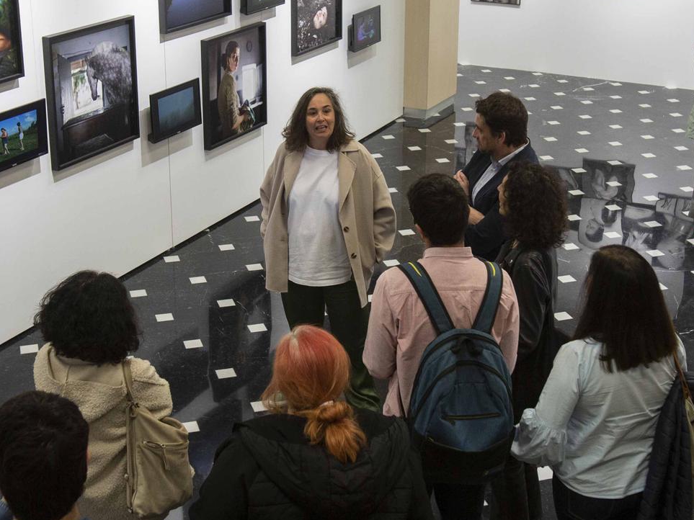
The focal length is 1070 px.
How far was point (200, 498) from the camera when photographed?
3077 mm

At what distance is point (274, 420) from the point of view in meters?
3.07

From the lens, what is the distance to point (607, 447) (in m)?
3.86

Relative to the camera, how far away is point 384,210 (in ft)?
19.5

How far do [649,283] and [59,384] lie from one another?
203 cm

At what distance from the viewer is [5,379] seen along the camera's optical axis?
690 centimetres

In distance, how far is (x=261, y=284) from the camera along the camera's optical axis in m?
8.33

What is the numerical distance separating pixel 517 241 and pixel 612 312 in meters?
1.09

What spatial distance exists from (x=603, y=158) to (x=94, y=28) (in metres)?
5.94

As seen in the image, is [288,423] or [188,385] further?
[188,385]

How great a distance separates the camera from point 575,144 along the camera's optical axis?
1186 cm

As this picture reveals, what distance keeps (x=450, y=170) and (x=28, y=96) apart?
5.07 metres

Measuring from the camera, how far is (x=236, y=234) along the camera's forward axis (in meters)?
9.40

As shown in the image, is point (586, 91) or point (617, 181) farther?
point (586, 91)

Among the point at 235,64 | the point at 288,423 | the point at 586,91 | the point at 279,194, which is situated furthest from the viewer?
the point at 586,91

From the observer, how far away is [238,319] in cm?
769

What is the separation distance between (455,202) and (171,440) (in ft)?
4.71

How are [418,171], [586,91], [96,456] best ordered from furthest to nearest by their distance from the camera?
[586,91], [418,171], [96,456]

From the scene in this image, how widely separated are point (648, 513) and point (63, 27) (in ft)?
17.5

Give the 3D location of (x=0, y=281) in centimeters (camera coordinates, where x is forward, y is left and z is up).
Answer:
(726, 235, -14)

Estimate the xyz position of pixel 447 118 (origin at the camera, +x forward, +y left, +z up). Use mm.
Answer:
(13239, -1239, 1754)

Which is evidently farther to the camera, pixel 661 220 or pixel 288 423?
pixel 661 220

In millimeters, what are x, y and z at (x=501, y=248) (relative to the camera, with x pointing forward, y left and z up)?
(5177, -744, 55)
